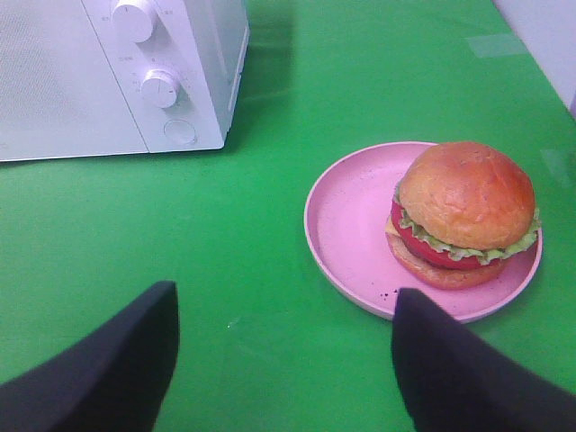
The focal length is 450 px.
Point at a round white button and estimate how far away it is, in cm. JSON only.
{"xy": [181, 132], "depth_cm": 50.9}
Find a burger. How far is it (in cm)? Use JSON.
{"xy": [464, 211], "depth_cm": 33.3}
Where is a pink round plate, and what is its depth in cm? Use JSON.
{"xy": [348, 200], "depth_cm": 46.4}
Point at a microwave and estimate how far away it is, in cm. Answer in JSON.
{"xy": [104, 76], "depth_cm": 46.1}
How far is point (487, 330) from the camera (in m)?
0.372
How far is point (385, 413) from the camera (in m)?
0.337
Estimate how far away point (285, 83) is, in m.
0.629
